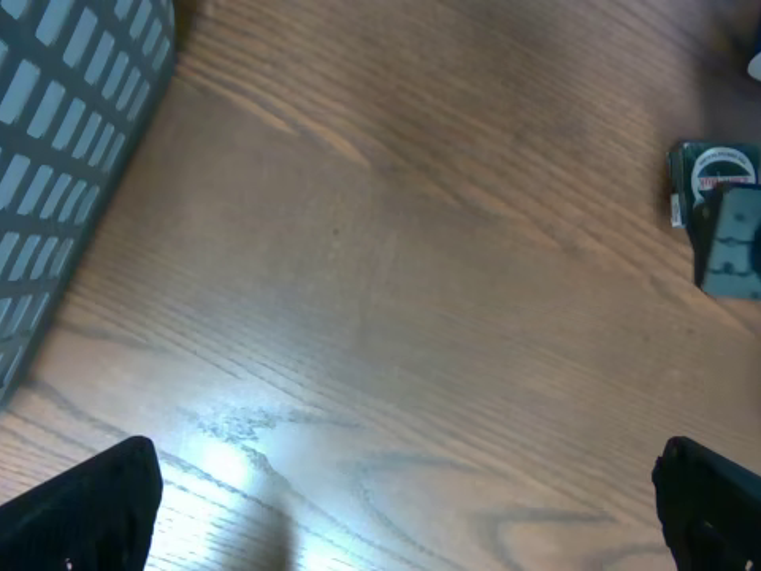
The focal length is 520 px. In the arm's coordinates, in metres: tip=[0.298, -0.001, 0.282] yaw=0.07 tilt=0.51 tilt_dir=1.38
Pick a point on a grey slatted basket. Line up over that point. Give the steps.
Grey slatted basket: at (30, 78)
Going straight down, the gripper lands at: (344, 344)
Gap right in the picture ≈ -0.139 m
Gap up in the picture ≈ 0.124 m
Picture right, in the arm's axes = (cos(yaw), sin(yaw)) = (cos(0.07), sin(0.07)) = (0.998, 0.070)
Picture up, in the arm's axes = (-sin(yaw), cos(yaw)) = (-0.070, 0.998)
Move = gap right * picture right + gap up * picture up = -0.139 * (0.998, 0.070) + 0.124 * (-0.070, 0.998) = (-0.147, 0.114) m
New position = tip + move = (0.298, -0.001) + (-0.147, 0.114) = (0.151, 0.113) m
Length of the move = sqrt((-0.147)^2 + 0.114^2) = 0.186 m
Already lined up (within 0.02 m)? 0.186 >= 0.02, so no
